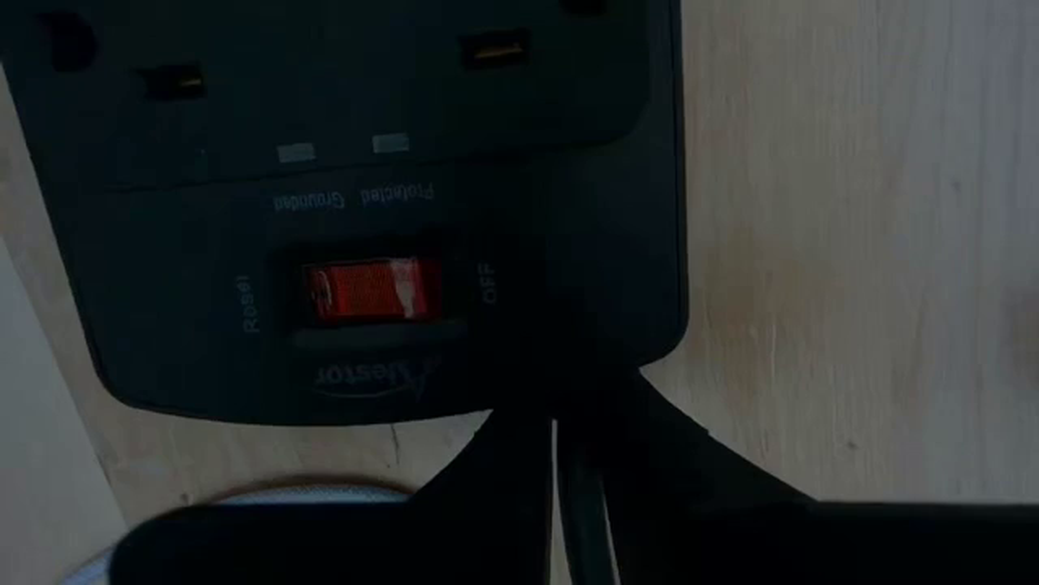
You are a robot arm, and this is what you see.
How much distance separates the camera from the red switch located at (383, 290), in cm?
7.9

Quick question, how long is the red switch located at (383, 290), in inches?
0.8

